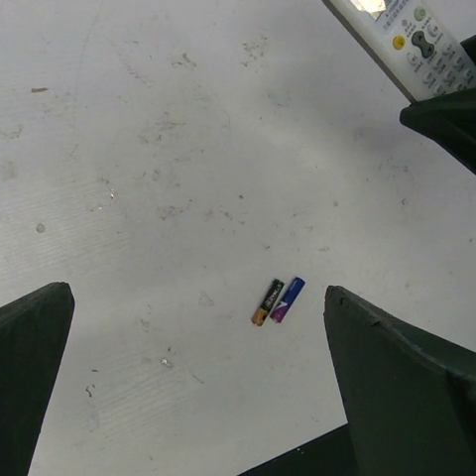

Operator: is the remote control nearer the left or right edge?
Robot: right
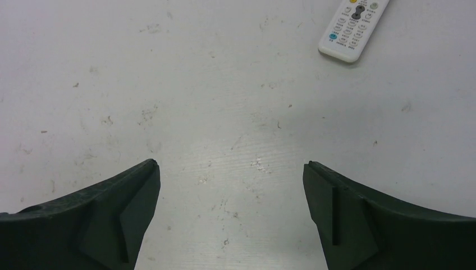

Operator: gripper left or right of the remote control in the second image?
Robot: left
